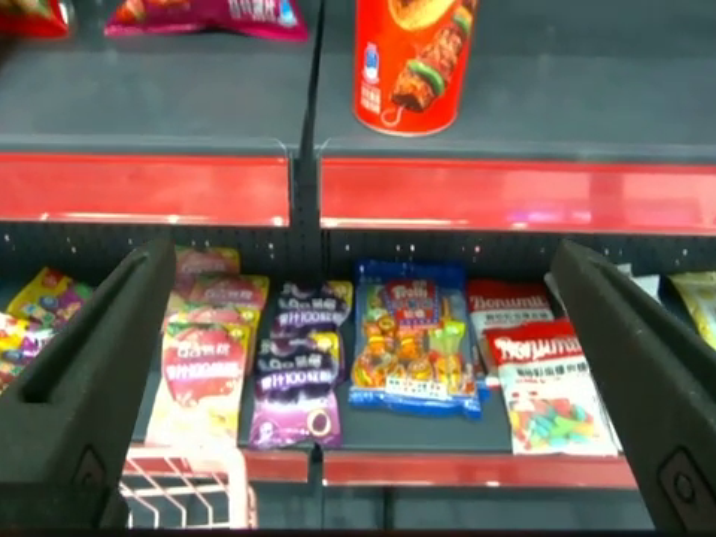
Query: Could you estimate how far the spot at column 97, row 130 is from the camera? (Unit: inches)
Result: 11.4
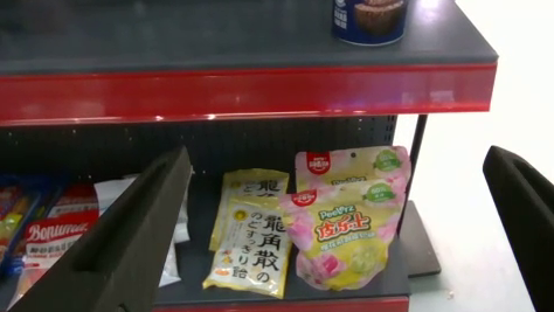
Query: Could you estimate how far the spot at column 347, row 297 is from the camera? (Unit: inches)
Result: 24.3
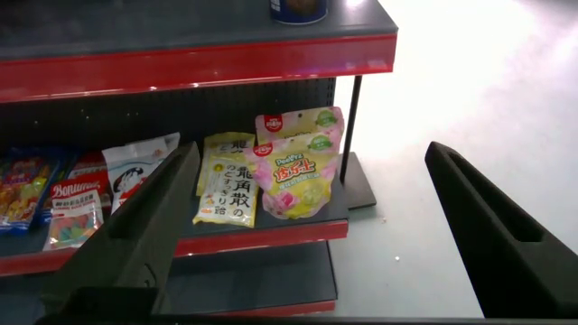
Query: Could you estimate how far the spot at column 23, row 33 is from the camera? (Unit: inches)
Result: 13.1
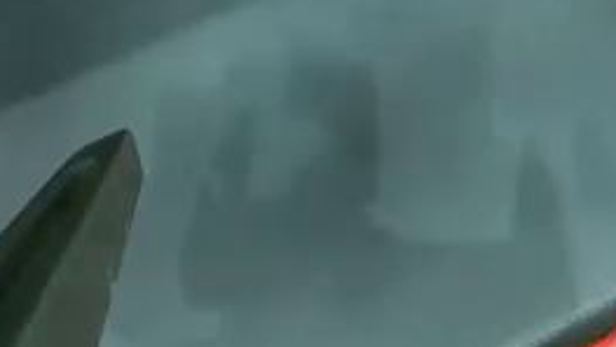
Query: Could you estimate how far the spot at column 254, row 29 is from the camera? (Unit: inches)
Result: 10.3
